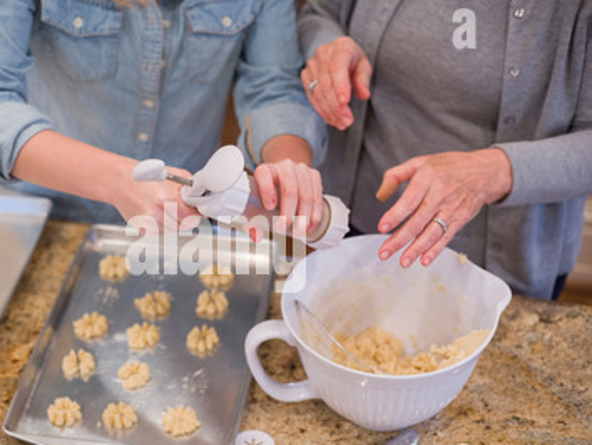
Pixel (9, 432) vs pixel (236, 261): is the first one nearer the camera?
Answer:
yep
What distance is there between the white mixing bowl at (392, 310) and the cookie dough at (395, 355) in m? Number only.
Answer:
0.08
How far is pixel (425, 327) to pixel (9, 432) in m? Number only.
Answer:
0.53
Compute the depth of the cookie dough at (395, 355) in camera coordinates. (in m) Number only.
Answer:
1.30
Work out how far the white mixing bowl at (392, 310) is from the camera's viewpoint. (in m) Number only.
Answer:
1.35
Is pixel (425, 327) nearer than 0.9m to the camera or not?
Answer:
nope
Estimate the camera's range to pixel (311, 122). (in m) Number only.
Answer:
1.45
